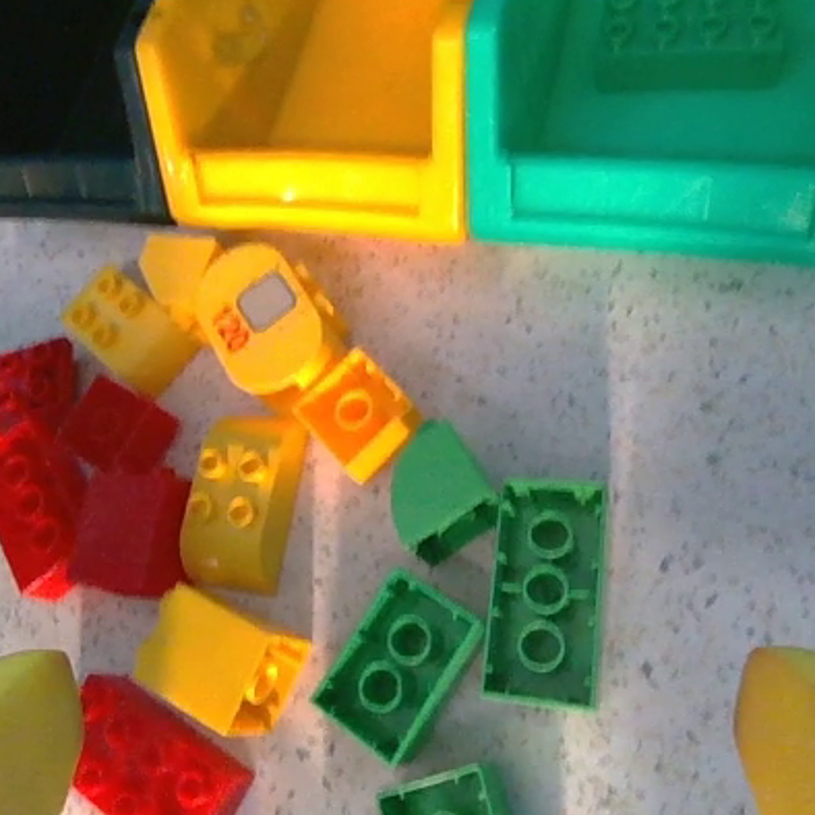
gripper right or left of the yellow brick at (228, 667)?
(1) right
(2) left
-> 1
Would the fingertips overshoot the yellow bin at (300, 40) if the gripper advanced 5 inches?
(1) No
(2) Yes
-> 1
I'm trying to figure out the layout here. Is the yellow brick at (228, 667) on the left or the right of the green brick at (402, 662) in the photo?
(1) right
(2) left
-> 2
